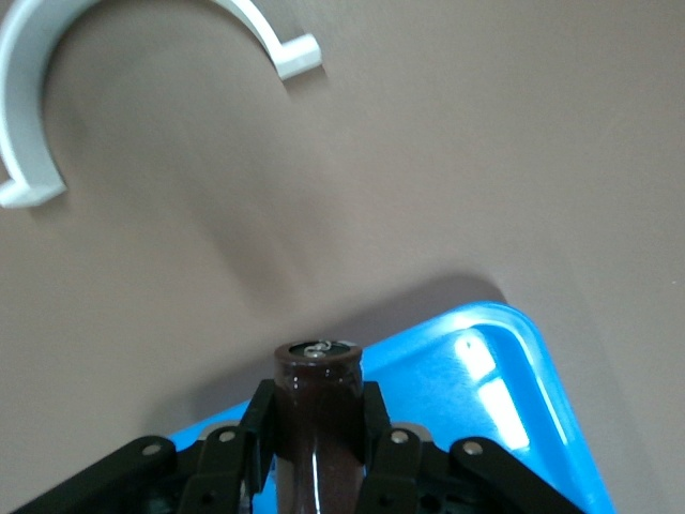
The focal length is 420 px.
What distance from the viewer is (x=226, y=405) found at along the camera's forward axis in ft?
0.916

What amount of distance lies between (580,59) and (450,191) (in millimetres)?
105

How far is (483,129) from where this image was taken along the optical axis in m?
0.246

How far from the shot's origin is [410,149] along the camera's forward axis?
0.814 ft

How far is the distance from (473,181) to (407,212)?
4.4cm

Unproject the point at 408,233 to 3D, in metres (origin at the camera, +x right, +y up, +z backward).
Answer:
(0.039, 0.017, -0.257)

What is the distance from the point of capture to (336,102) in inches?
9.59

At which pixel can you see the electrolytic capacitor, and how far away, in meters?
(317, 375), 0.126 meters

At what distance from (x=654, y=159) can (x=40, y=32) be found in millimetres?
360

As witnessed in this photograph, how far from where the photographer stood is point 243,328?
269mm

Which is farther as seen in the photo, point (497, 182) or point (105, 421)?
point (105, 421)

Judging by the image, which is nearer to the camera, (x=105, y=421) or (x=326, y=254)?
(x=326, y=254)

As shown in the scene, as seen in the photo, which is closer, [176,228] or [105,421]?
[176,228]

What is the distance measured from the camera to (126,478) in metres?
0.099

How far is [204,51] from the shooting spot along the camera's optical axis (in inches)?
9.42

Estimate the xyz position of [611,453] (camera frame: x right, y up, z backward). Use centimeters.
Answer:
(18.3, -13.2, -28.3)

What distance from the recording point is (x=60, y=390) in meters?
0.279

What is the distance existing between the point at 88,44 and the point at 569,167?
0.293m
